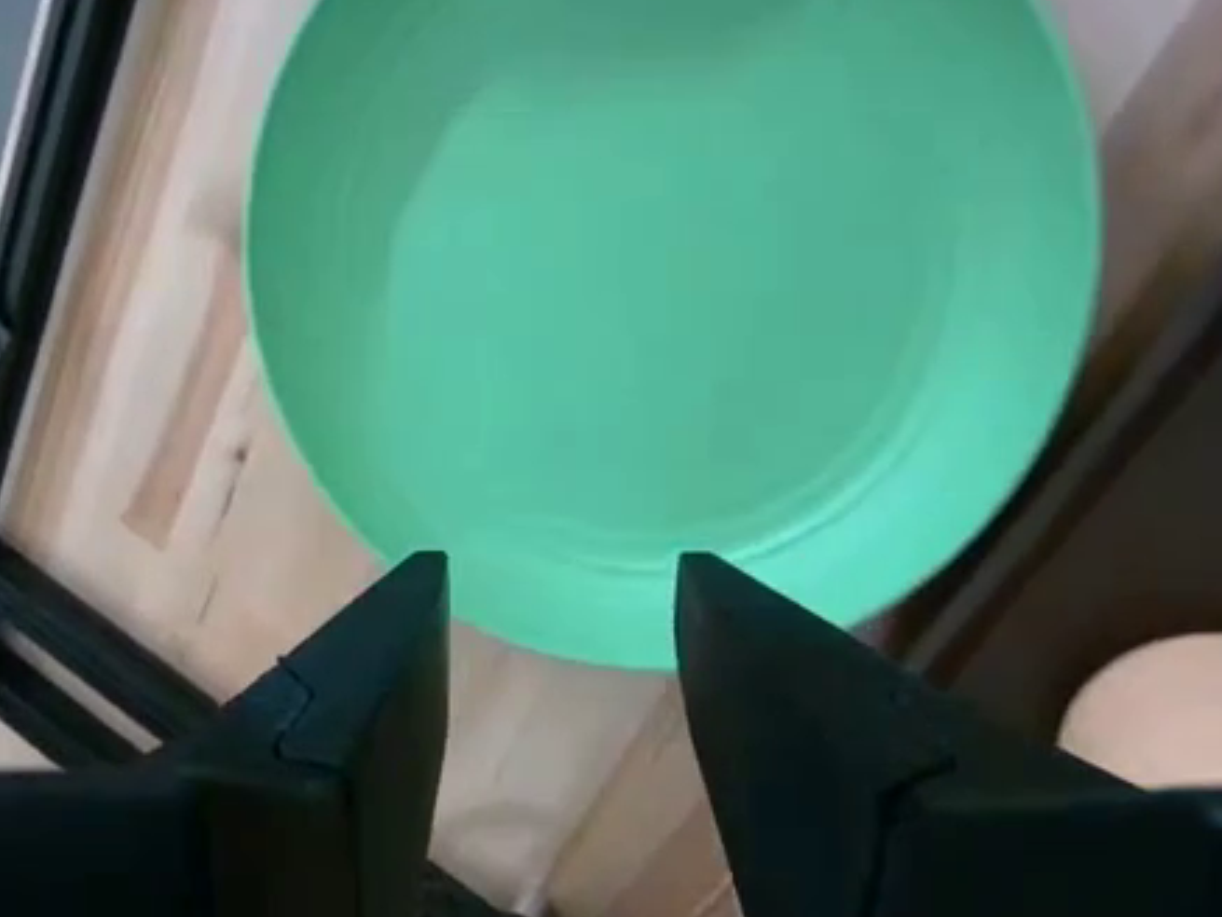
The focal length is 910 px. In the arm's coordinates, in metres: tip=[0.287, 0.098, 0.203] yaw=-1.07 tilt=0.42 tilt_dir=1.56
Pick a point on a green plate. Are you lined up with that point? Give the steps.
Green plate: at (675, 230)
Spot straight below the gripper: (752, 414)
Offset right in the picture ≈ -0.025 m
Offset up in the picture ≈ 0.059 m
Picture right, in the arm's axes = (cos(yaw), sin(yaw)) = (cos(-1.07), sin(-1.07)) = (0.480, -0.877)
Picture up, in the arm's axes = (-sin(yaw), cos(yaw)) = (0.877, 0.480)
Move = offset right × picture right + offset up × picture up = -0.025 × (0.480, -0.877) + 0.059 × (0.877, 0.480) = (0.040, 0.050) m
New position = tip + move = (0.287, 0.098) + (0.040, 0.050) = (0.327, 0.148) m
Length of the move = √(0.040² + 0.050²) = 0.064 m
Lined up (within 0.02 m)? 0.064 ≥ 0.02, so no
